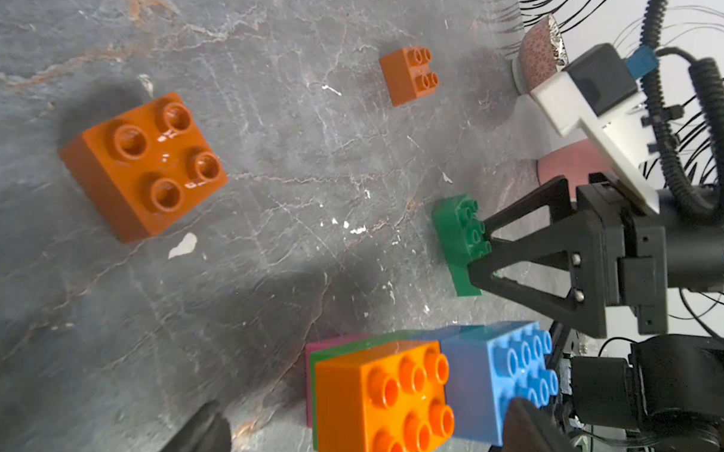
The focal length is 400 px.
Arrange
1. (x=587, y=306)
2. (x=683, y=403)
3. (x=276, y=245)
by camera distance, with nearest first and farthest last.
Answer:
1. (x=276, y=245)
2. (x=587, y=306)
3. (x=683, y=403)

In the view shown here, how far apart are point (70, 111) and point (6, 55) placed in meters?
0.019

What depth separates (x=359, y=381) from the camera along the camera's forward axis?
11.9 cm

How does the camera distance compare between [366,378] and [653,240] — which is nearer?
[366,378]

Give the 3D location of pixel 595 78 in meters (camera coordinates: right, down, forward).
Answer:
(0.130, -0.078, 0.216)

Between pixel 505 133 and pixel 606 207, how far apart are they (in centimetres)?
24.6

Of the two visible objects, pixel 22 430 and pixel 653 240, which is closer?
pixel 22 430

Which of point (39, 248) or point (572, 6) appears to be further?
point (572, 6)

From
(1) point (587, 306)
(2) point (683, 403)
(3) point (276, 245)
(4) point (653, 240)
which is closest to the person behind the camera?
(3) point (276, 245)

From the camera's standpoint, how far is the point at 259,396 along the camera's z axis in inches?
6.22

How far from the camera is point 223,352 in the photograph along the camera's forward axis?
0.486 feet

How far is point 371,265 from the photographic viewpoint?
22.3cm

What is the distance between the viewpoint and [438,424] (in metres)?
0.140

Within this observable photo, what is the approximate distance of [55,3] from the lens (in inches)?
4.57

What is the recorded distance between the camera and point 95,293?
11.8 centimetres

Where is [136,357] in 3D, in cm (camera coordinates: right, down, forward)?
(-6.8, 3.7, 12.5)

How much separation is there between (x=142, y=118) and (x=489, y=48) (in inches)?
17.27

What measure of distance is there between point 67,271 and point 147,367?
1.40 inches

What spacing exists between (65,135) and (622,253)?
24.9cm

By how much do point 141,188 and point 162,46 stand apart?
60 mm

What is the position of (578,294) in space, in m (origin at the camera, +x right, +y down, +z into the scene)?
(0.126, 0.036, 0.237)

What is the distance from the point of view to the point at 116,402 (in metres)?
0.120

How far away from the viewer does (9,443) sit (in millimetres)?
101
